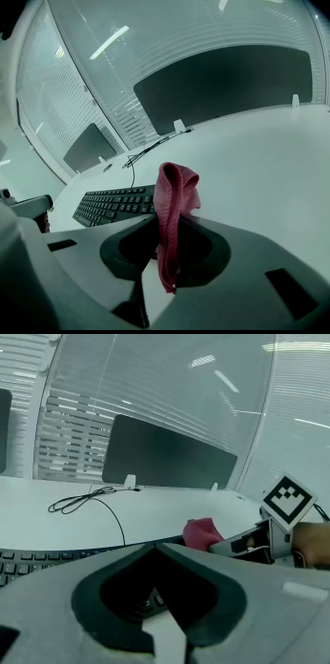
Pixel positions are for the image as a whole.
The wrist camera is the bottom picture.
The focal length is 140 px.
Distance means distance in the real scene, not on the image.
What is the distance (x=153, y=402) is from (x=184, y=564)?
1.803 feet

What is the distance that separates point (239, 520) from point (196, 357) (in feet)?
2.408

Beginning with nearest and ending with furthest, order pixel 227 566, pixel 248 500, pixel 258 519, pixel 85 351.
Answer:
pixel 227 566, pixel 85 351, pixel 258 519, pixel 248 500

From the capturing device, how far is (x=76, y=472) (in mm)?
430

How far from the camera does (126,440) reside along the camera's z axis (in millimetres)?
436

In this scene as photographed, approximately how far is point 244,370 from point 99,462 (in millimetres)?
978

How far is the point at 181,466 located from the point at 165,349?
488 mm

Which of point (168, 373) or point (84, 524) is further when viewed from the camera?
point (168, 373)

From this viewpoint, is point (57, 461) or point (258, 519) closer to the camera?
point (57, 461)

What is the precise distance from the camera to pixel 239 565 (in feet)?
0.258

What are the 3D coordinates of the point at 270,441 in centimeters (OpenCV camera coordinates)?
(79.5, -39.8, 89.5)

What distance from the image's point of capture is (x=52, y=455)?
0.364m

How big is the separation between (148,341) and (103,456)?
45.6 cm

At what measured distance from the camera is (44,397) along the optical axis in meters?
0.265

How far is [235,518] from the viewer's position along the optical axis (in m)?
0.597

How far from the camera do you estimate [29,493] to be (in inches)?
11.48

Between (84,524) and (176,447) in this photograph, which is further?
(176,447)

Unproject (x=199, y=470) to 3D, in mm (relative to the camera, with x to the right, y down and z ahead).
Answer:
(179, -141, 718)

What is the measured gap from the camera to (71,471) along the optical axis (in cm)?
42.0

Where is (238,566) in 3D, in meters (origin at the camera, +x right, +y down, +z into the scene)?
(0.042, 0.040, 0.078)

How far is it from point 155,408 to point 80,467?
352 millimetres

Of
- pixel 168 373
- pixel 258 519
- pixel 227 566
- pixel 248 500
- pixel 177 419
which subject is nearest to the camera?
pixel 227 566

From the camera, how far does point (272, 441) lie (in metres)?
0.886
